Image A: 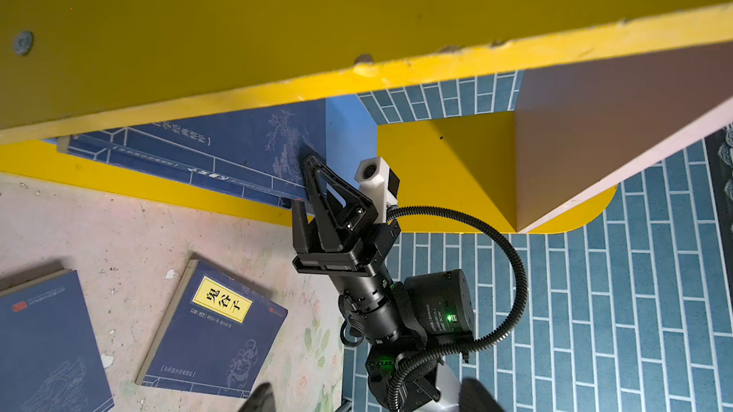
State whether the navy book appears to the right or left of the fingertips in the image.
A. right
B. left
B
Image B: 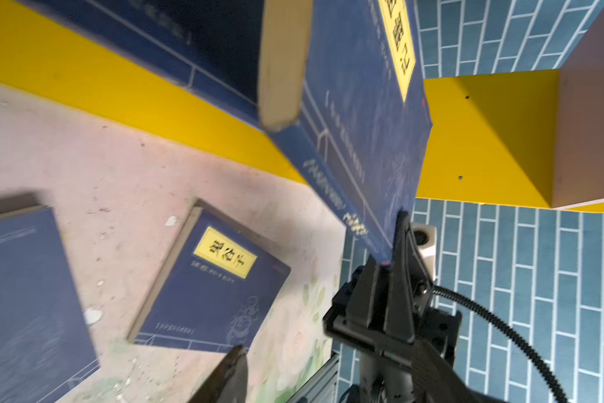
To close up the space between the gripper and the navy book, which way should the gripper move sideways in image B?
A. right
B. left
B
